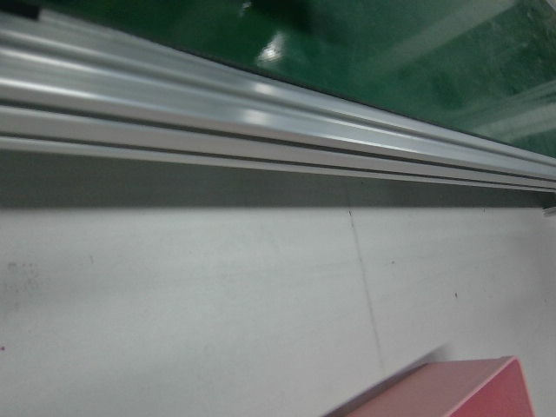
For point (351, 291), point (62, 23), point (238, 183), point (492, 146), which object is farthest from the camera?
point (351, 291)

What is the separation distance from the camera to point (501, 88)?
331 mm

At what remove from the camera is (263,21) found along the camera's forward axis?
0.495 feet

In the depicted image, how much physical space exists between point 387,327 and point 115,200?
337 millimetres

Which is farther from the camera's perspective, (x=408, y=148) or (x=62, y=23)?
(x=408, y=148)

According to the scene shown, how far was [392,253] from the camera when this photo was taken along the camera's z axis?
51.7 cm

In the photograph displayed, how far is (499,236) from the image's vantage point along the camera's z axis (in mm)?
750

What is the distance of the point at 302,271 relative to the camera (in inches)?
16.10

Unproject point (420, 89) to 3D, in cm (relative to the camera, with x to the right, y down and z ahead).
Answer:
(8.0, -6.8, 22.6)

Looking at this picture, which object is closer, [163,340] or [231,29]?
[231,29]

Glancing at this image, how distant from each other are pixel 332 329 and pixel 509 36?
0.34 m

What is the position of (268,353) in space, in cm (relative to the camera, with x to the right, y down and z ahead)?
(-0.9, 12.9, 35.8)

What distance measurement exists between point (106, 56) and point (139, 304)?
226mm

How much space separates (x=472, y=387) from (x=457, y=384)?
0.02 metres

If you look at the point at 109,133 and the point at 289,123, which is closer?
the point at 109,133

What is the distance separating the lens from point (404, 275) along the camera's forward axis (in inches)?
20.58

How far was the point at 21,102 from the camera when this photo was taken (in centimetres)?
9.7

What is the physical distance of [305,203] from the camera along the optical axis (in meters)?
0.44

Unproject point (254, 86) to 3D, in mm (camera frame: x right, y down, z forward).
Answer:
(-8, -43, 140)

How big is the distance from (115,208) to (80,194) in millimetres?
26

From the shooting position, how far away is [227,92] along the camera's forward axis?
5.20 inches

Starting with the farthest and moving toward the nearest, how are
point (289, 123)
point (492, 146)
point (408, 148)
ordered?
point (492, 146)
point (408, 148)
point (289, 123)

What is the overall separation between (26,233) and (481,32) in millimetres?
380
